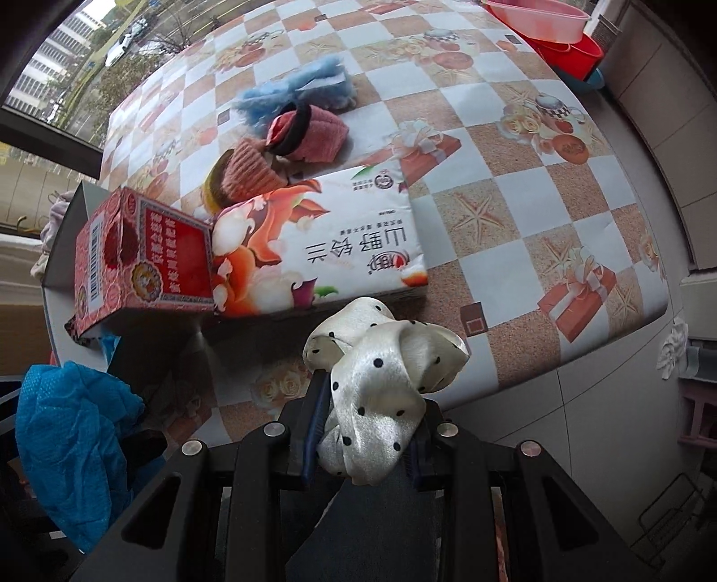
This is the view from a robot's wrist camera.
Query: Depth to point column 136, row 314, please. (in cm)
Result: Around 11.8 cm.
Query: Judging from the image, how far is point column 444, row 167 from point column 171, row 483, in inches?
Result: Best guess: 11.1 in.
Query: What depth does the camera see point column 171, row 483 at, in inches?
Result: Estimated at 2.0 in.
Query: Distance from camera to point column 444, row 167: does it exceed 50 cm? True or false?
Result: false
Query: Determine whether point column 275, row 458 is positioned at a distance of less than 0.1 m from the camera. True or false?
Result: true
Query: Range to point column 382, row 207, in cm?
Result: Somewhere near 16.7 cm.
